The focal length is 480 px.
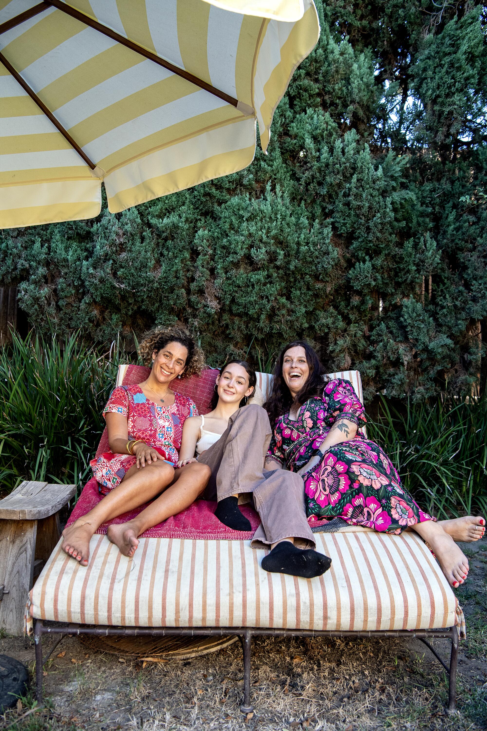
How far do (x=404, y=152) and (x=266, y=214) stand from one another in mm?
1704

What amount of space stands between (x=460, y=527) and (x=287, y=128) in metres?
3.72

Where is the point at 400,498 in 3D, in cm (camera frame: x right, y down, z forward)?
(74, 63, 225)

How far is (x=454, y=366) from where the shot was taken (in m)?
4.45

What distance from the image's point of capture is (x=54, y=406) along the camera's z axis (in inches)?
139

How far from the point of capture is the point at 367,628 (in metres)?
1.84

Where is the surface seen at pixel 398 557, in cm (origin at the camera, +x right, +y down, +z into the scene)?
(65, 80, 199)

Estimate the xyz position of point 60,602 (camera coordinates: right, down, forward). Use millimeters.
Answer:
(-689, 892, 1803)

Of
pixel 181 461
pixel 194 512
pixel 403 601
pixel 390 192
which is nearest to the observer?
pixel 403 601

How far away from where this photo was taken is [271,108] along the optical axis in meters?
1.81

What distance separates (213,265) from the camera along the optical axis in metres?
4.22

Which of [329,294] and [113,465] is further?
[329,294]

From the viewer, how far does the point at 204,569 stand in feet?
6.28

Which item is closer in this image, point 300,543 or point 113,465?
point 300,543

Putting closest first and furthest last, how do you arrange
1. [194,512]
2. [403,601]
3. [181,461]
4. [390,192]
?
[403,601] < [194,512] < [181,461] < [390,192]

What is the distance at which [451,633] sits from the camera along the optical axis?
187 cm

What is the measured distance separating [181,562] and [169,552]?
80 millimetres

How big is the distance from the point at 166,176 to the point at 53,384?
1852 millimetres

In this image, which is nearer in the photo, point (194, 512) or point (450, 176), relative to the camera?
point (194, 512)

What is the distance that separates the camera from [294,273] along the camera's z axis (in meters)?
4.25

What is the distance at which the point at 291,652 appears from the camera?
2.22m

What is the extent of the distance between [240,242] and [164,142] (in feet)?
5.51

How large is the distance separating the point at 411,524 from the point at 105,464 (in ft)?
5.21
